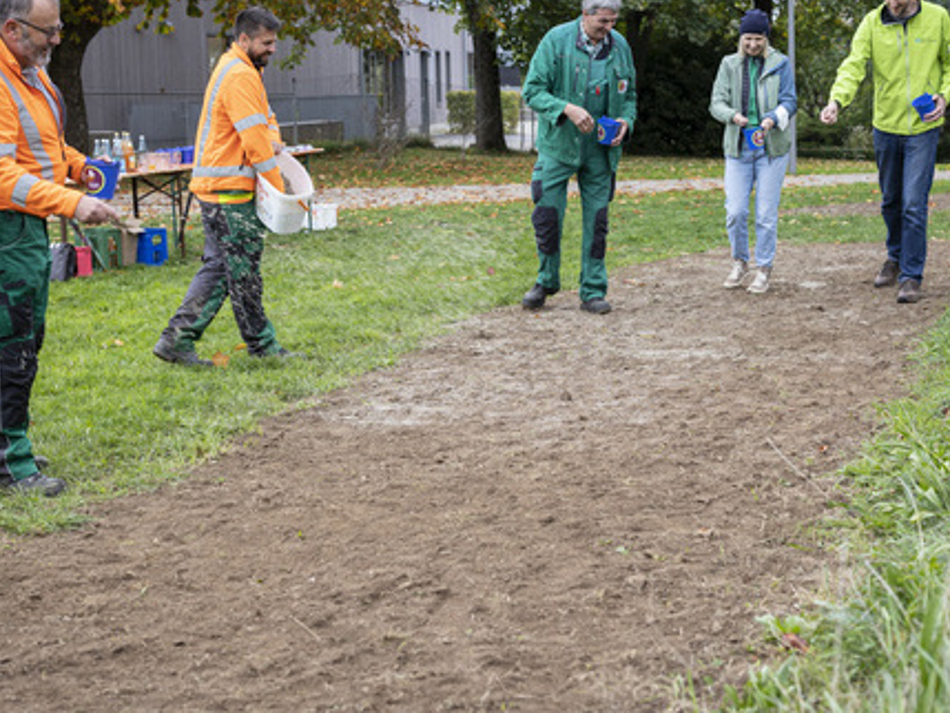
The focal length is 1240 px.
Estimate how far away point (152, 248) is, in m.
10.914
